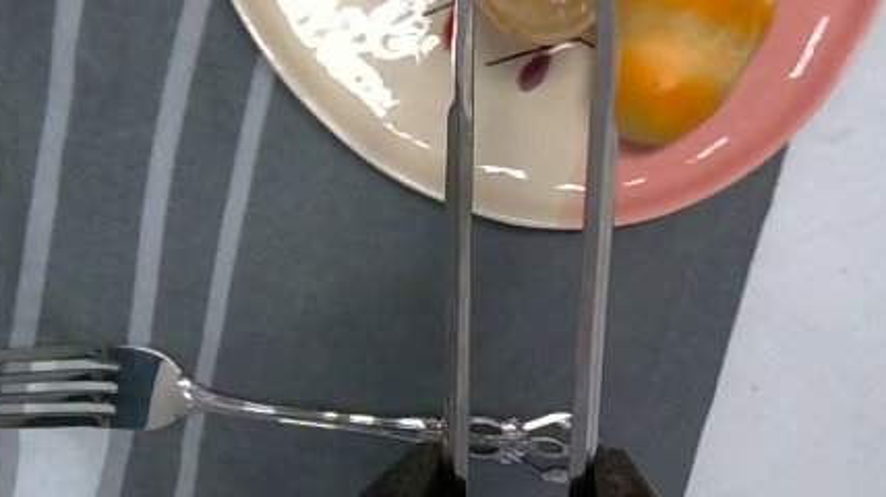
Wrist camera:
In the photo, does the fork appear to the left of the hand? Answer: yes
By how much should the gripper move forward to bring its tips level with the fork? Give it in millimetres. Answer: 67 mm
